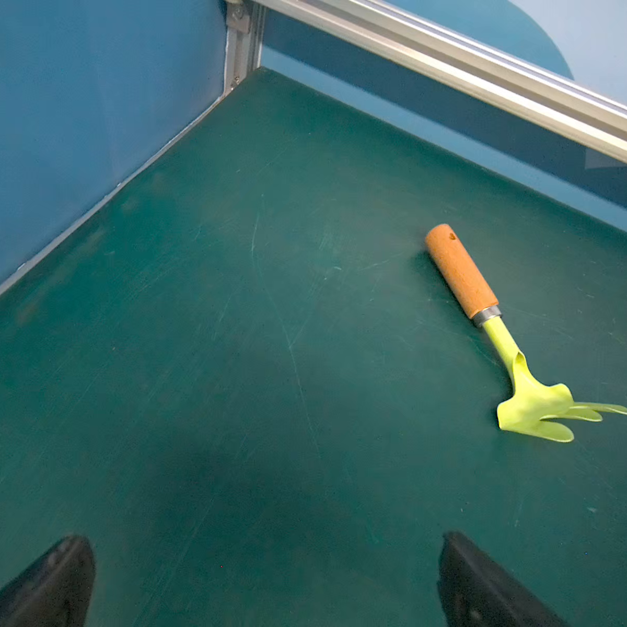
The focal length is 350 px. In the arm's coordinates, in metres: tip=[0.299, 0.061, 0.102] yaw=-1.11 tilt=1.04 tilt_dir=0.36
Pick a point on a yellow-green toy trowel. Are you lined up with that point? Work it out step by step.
Yellow-green toy trowel: pixel (536, 403)
Going straight down, the gripper lands at: (235, 552)
Gap right in the picture ≈ 0.191 m
Gap up in the picture ≈ 0.079 m
Picture right, in the arm's axes = (cos(yaw), sin(yaw)) = (cos(-1.11), sin(-1.11)) = (0.445, -0.896)
Picture up, in the arm's axes = (-sin(yaw), cos(yaw)) = (0.896, 0.445)
Move = gap right × picture right + gap up × picture up = 0.191 × (0.445, -0.896) + 0.079 × (0.896, 0.445) = (0.156, -0.136) m
New position = tip + move = (0.299, 0.061) + (0.156, -0.136) = (0.455, -0.075) m
Length of the move = √(0.156² + (-0.136)²) = 0.207 m
Lined up (within 0.02 m)? 0.207 ≥ 0.02, so no
